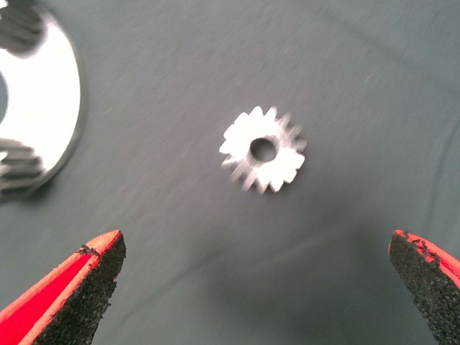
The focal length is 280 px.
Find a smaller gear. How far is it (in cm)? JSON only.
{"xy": [254, 127], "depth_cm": 15.0}
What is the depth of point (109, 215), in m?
0.176
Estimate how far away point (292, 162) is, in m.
0.150
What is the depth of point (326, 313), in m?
0.169
